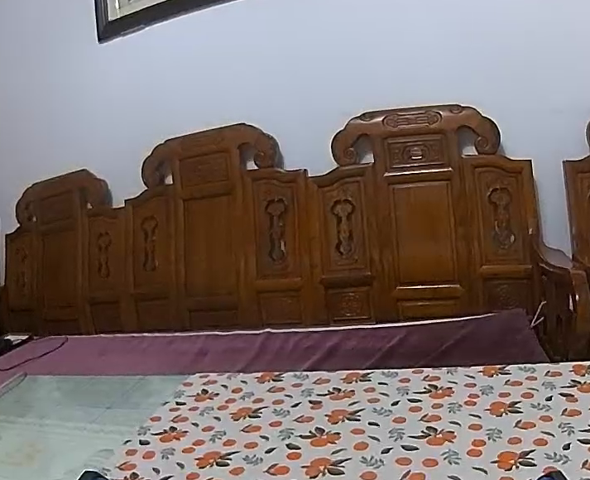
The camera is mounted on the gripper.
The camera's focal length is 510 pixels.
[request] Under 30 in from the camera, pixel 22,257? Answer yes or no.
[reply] no
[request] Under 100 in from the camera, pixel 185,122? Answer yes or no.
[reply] yes
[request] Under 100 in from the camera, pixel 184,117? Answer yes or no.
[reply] yes
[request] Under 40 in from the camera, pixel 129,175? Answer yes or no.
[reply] no
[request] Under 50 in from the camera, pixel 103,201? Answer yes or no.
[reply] no
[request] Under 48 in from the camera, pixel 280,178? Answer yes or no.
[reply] no
